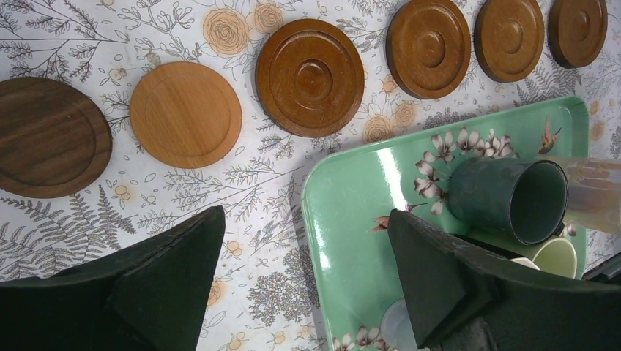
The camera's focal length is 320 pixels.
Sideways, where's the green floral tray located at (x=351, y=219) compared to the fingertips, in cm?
Right by 4.6 cm.
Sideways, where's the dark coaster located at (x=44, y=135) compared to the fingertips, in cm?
Left by 19.9 cm.
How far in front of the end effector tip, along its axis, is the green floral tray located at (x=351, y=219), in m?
0.106 m.
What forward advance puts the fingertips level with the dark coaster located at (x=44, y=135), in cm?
9.3 cm.
